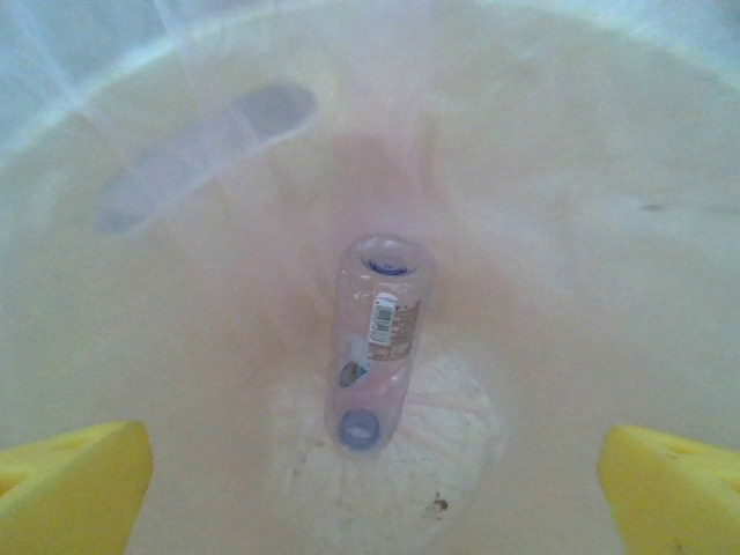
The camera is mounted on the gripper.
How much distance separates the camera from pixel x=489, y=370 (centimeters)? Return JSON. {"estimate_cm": 38.8}
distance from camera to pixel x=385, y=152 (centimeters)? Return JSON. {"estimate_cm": 19.0}
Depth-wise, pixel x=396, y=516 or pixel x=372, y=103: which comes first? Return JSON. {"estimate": "pixel x=372, y=103"}
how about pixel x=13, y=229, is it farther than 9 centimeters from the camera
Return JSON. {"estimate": true}
